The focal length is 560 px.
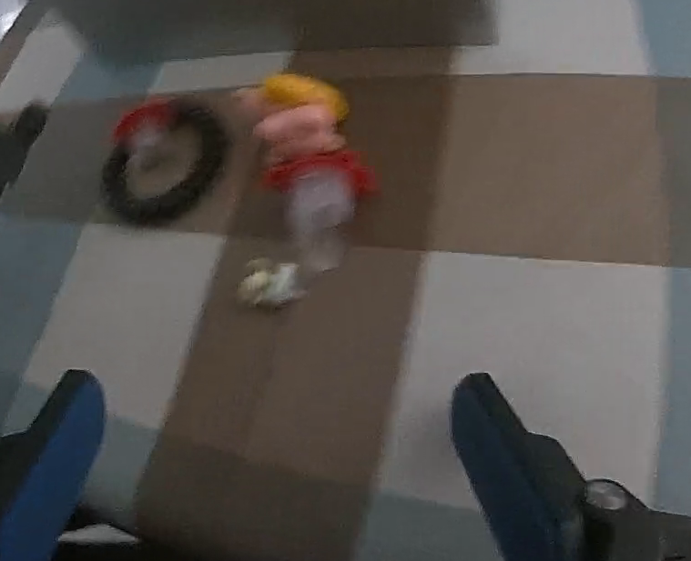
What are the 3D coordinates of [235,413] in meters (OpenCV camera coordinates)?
(-0.029, 0.036, 0.145)

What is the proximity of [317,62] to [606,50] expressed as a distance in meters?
0.101

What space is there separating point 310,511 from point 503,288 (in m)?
0.072

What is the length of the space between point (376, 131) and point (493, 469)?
111mm

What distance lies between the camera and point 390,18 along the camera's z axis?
0.169 metres

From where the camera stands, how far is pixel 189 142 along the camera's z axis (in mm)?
192

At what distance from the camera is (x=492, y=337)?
134 millimetres

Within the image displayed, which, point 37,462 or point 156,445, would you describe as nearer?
point 37,462

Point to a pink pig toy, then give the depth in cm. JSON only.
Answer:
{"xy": [299, 117], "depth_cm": 15.8}

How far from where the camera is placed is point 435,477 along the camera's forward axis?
0.124m

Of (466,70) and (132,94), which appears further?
(132,94)

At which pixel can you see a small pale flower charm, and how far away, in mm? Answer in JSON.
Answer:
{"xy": [271, 285], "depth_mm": 149}

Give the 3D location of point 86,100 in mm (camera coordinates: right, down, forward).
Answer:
(-117, -81, 227)

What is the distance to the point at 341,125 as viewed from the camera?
0.572ft

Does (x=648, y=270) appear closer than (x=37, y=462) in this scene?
No

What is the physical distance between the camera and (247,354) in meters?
0.152

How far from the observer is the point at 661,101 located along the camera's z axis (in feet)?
0.465

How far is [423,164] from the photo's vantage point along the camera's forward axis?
15.9 centimetres

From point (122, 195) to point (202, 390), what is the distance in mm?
80
